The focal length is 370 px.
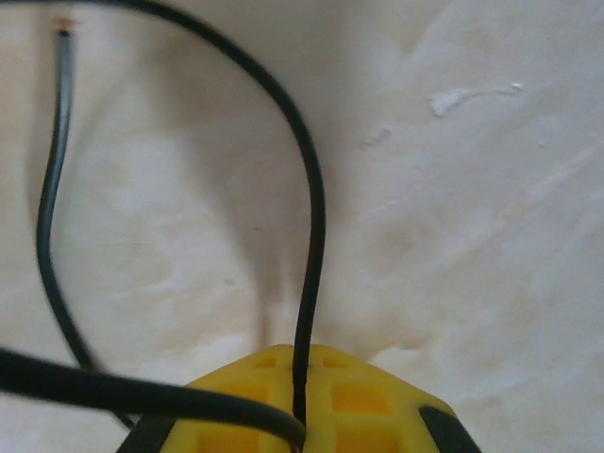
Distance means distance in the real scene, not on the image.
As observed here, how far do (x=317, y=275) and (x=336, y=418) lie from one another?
1.45 inches

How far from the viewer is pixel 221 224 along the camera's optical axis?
0.092m

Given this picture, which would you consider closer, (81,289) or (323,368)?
(323,368)

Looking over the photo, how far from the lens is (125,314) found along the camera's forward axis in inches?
3.98

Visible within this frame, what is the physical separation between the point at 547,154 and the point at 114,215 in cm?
10.3

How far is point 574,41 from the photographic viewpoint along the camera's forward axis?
7.4 centimetres

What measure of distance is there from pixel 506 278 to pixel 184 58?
90 millimetres

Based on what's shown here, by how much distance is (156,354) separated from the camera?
0.103 m

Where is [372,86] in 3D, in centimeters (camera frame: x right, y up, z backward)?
(1.7, 3.1, -8.0)

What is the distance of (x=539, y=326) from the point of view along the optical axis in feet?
0.294

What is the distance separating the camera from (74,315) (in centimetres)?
10.3

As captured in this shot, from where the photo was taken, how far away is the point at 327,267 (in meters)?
0.091

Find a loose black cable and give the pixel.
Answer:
(316, 208)

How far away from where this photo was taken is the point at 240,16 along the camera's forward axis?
0.079 meters

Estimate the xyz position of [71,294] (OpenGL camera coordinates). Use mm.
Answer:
(-62, -18, -101)

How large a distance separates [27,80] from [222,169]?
0.051m

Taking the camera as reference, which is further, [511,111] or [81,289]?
[81,289]
